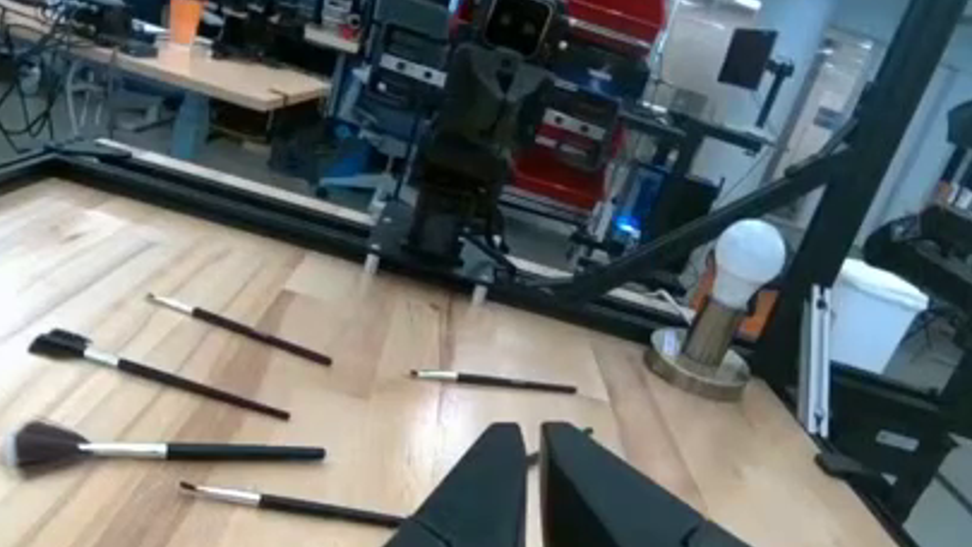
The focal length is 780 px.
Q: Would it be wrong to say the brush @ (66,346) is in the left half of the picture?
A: No.
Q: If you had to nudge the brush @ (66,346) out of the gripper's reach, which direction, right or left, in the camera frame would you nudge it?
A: Left.
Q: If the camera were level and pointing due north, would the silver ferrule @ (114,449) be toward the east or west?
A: West.
